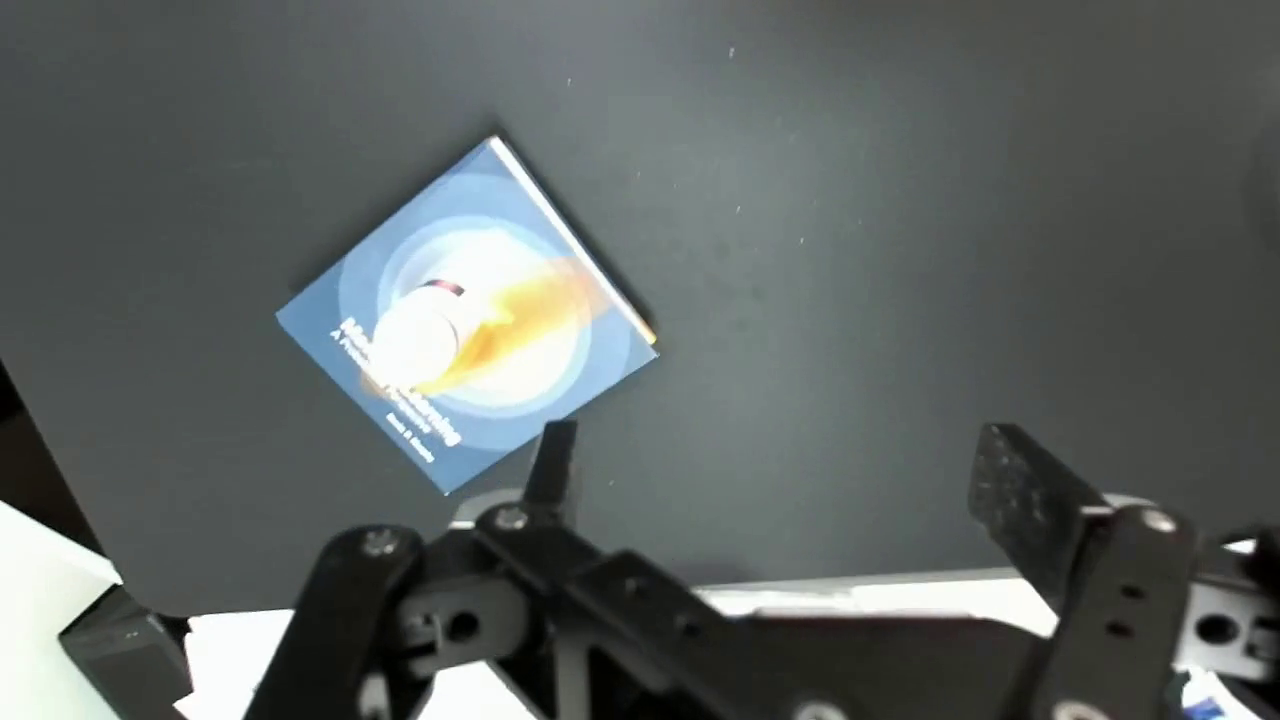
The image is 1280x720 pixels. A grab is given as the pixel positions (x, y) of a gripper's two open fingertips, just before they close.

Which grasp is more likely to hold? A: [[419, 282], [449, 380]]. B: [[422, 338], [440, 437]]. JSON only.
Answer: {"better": "A", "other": "finger_hits_object"}

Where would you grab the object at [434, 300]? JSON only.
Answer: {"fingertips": [[381, 298], [463, 370]]}

